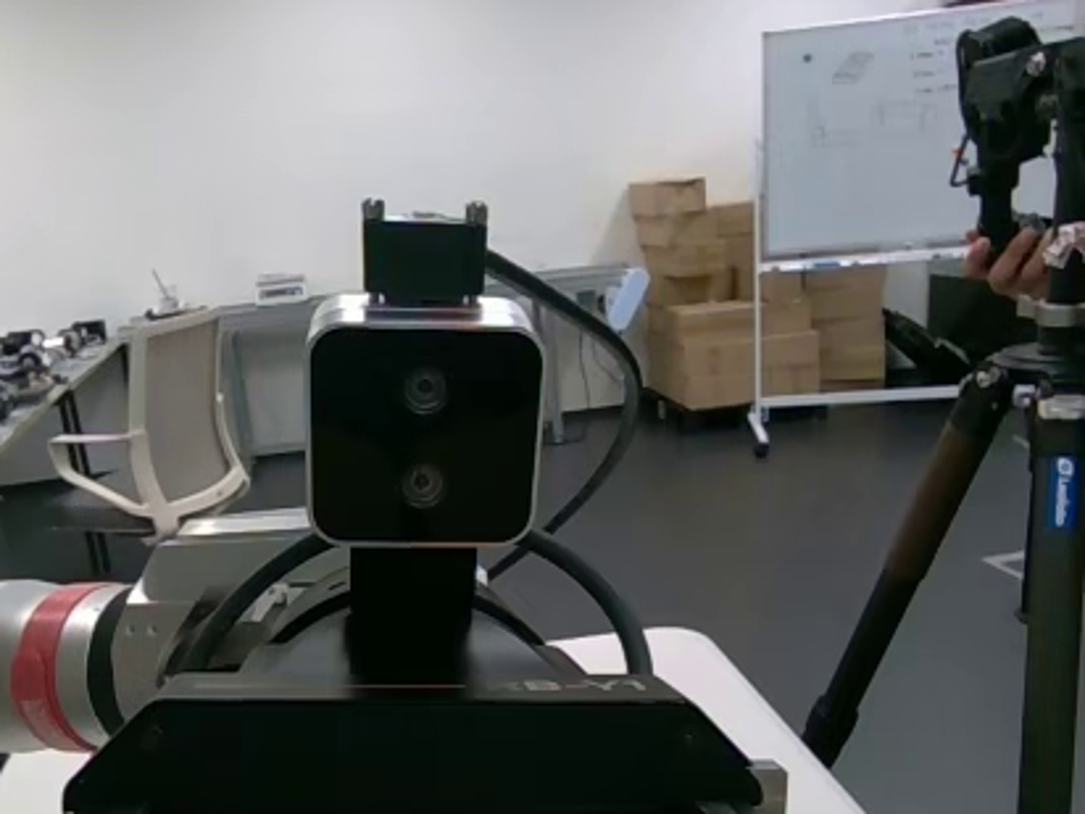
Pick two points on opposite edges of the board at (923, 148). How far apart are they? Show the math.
True span ≈ 89.6 cm
Opposite edges: (910, 14), (933, 245)
Span in the image = √((933 - 910)² + (245 - 14)²) = 232 px
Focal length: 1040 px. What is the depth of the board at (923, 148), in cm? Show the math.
Distance = focal length · true span / span in the image = 1040 · 89.6 / 232 = 401.7 cm
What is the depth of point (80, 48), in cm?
459.8
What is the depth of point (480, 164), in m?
4.90
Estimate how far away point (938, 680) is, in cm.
255.2
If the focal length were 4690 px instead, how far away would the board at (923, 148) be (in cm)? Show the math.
Distance = focal length · true span / span in the image = 4690 · 89.6 / 232 = 1811.3 cm
